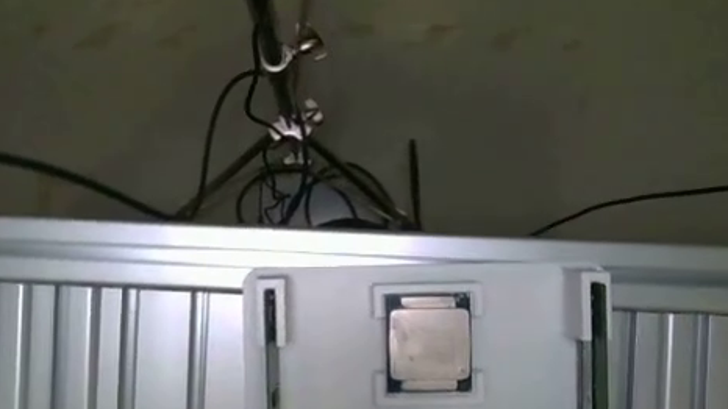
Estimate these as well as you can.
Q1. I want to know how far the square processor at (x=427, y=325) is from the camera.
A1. 12.7 inches

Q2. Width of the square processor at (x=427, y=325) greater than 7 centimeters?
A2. no

